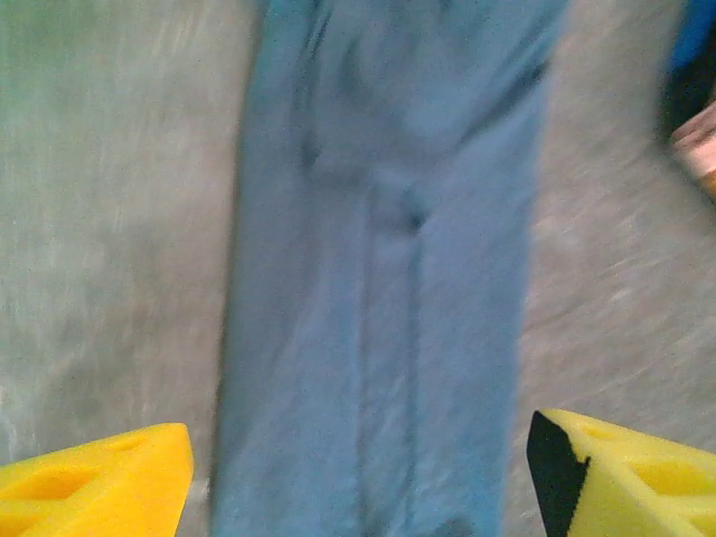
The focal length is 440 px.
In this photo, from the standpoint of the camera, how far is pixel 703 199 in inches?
19.46

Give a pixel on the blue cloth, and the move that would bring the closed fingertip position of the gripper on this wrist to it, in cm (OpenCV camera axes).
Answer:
[380,280], offset (1.9, -2.7, 21.9)

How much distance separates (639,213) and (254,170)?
0.39 metres

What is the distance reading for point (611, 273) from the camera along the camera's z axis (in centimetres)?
42.9

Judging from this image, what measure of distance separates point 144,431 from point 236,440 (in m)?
0.21

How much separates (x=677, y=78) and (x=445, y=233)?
1.031 ft

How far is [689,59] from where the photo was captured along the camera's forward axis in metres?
0.43

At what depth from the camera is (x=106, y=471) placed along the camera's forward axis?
6.9 cm

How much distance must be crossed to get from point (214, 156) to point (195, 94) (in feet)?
0.12

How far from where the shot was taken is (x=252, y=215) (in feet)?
0.89

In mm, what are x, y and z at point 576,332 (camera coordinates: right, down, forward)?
(211, 59, 411)

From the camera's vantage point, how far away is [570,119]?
0.39 m

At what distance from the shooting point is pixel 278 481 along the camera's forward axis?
287 mm

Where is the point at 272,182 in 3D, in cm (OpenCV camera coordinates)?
(-5.0, -5.4, 27.4)

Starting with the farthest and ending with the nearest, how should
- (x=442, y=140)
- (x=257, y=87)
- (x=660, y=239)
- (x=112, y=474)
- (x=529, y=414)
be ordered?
1. (x=660, y=239)
2. (x=529, y=414)
3. (x=442, y=140)
4. (x=257, y=87)
5. (x=112, y=474)

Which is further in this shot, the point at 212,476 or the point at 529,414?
the point at 529,414

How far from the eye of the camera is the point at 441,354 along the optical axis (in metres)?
0.34

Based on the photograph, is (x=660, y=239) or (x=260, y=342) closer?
(x=260, y=342)
